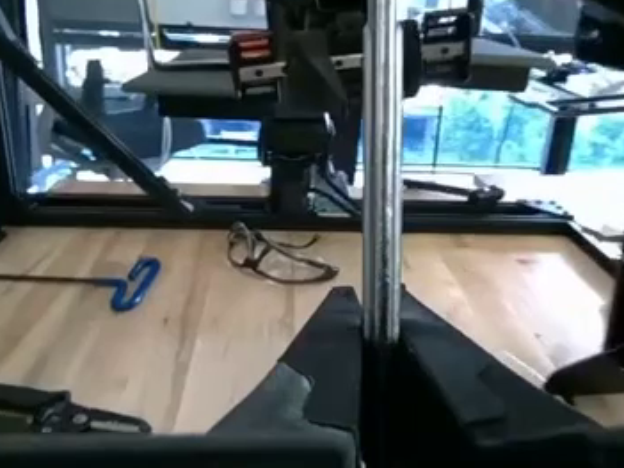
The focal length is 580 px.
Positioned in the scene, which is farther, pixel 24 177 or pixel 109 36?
pixel 109 36

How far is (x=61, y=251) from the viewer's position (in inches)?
25.75

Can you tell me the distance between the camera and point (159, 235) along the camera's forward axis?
2.320 ft

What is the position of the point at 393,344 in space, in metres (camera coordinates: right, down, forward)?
(0.012, 0.016, 0.084)

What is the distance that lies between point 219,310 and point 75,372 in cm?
14.2

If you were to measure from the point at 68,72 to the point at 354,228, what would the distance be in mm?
2304

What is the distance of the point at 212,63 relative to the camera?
1.157 meters

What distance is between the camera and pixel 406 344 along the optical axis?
8.1cm

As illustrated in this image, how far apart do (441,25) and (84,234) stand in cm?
49.3

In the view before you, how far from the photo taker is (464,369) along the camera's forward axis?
72 mm

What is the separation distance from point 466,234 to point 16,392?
544mm

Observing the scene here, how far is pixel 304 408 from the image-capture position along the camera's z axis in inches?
2.50

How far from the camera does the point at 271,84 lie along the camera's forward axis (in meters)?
0.438

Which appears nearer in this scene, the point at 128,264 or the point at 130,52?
the point at 128,264

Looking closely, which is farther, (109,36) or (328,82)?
(109,36)

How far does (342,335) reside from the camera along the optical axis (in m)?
0.082

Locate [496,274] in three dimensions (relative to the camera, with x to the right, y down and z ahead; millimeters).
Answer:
(207, 45, 645)

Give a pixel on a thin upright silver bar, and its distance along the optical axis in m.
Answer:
[379,125], 0.087 m
